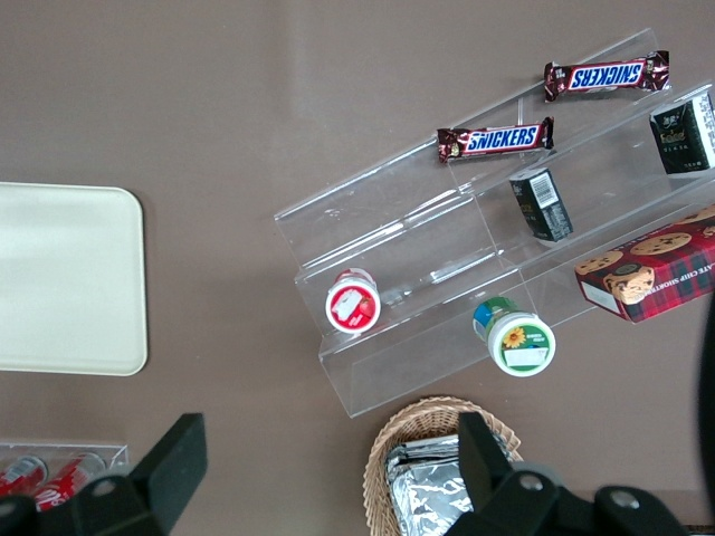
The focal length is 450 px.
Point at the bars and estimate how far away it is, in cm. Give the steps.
Position in the image: (495, 140)
Opposite edges: (438, 146), (550, 134)
Apparent span = √((550 − 438)² + (146 − 134)²) = 113 px
Physical span ≈ 12.0 cm
Distance = focal length × physical span / apparent span = 450 × 12.0 / 113 = 47.8 cm
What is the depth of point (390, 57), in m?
0.527
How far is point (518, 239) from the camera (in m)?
0.560
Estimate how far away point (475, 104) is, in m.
0.533
